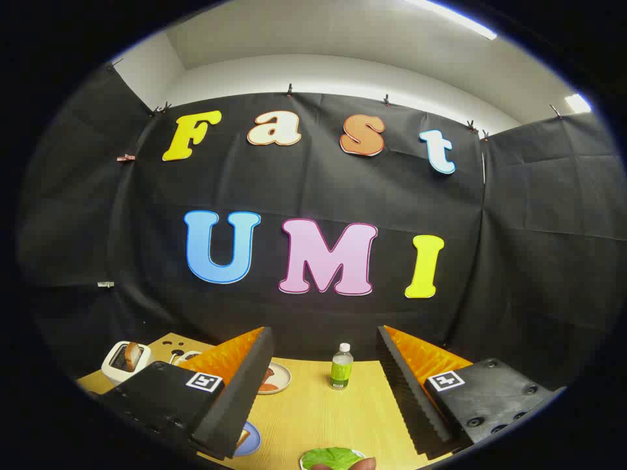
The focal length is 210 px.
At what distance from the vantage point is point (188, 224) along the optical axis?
2.532ft

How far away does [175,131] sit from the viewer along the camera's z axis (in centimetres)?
79.9

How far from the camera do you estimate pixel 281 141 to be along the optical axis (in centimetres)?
79.6

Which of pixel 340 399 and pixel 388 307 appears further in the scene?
pixel 388 307

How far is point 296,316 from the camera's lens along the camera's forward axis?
752 mm

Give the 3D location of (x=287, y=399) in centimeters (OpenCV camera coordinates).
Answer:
(-9.0, 55.2, 44.3)

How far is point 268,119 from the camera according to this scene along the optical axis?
802 millimetres

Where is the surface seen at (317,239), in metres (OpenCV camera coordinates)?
(0.012, 0.020, 0.765)

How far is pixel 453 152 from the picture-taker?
79.3cm

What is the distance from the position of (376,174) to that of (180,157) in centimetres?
87.5

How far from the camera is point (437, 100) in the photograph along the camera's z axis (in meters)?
0.853

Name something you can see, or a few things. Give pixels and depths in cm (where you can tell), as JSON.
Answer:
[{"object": "wooden table", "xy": [323, 411]}, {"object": "blue plate", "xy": [249, 438]}, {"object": "white toaster", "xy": [125, 363]}, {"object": "green label", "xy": [339, 370], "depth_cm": 48.8}, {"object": "leafy greens", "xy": [333, 457]}]

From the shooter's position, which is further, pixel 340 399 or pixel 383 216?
pixel 383 216

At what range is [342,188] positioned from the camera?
78.0 centimetres

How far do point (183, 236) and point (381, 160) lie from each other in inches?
34.72

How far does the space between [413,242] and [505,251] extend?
45.3 centimetres

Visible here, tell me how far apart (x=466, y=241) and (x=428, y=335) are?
0.515m
